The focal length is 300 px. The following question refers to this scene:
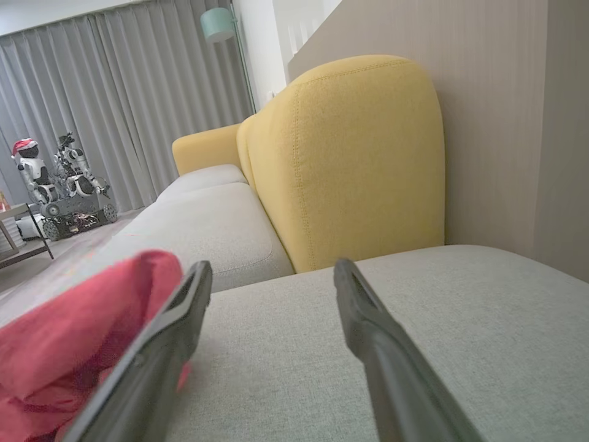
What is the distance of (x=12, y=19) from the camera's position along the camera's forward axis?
2851mm

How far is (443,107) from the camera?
61.1 centimetres

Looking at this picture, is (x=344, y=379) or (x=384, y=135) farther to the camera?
(x=384, y=135)

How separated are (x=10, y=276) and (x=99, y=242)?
0.632 metres

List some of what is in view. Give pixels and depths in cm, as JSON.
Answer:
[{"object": "garment", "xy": [61, 350], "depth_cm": 19.7}]

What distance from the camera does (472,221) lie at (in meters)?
0.591

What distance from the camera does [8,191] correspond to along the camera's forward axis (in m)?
3.152

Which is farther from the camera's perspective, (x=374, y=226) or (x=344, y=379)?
(x=374, y=226)

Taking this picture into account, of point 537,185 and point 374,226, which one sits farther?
point 374,226

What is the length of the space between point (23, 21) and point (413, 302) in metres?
4.390

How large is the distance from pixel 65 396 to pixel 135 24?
158.30 inches

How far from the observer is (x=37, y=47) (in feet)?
9.871

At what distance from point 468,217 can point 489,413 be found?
45.9cm

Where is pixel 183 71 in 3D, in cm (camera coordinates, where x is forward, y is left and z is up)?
(338.4, 123.9, 165.8)

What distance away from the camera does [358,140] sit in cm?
54.0

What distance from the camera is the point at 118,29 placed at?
3161mm

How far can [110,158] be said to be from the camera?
11.154 feet

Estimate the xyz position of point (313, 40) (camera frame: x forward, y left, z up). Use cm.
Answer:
(123.1, -7.2, 69.9)
